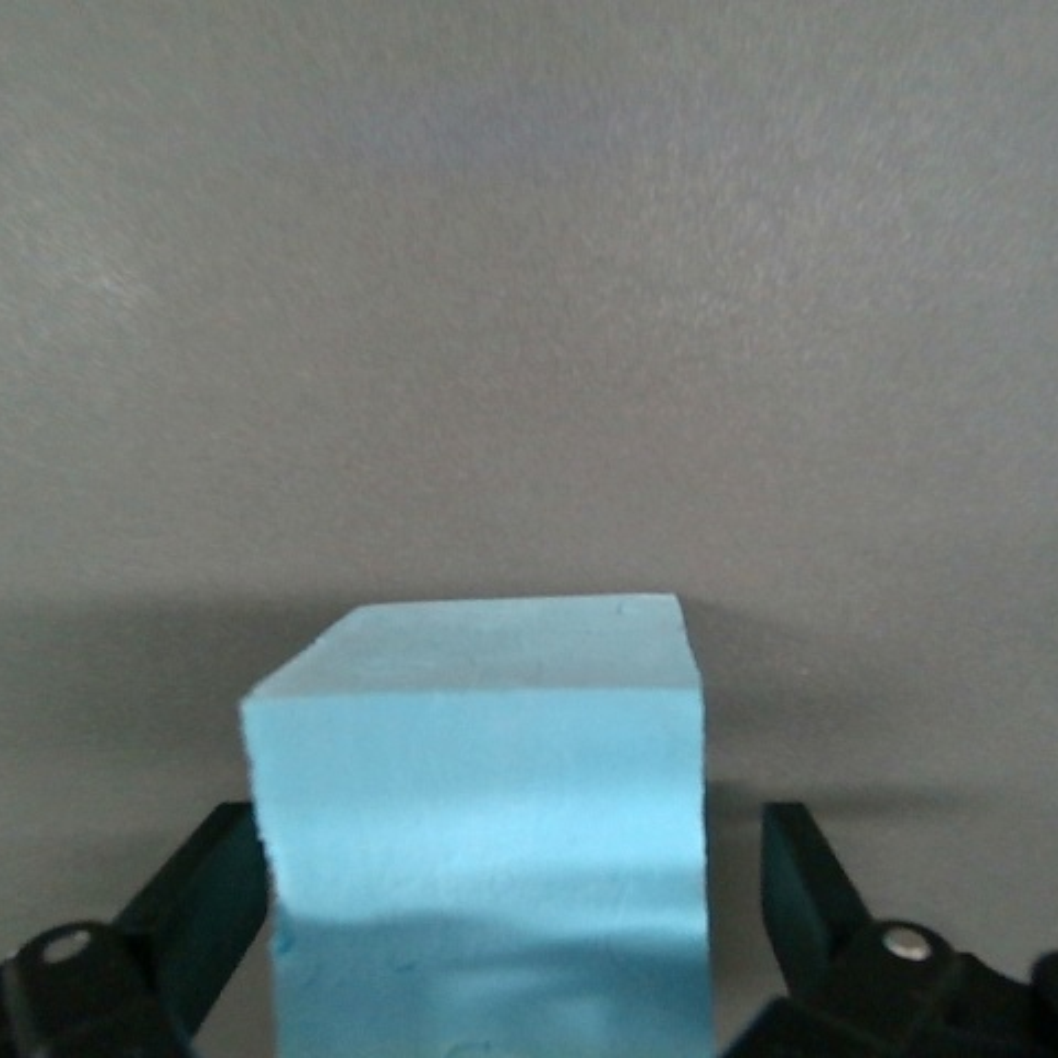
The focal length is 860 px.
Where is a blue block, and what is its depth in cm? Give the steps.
Position in the image: (481, 770)
Edge pixels: (262, 839), (701, 825)
Apparent span = √((701 − 262)² + (839 − 825)²) = 439 px
Actual span ≈ 5.9 cm
Distance from the camera = focal length × actual span ÷ apparent span = 860 × 5.9 ÷ 439 = 11.6 cm
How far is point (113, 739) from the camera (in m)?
0.17
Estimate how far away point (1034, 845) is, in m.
0.17
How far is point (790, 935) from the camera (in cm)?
12.9
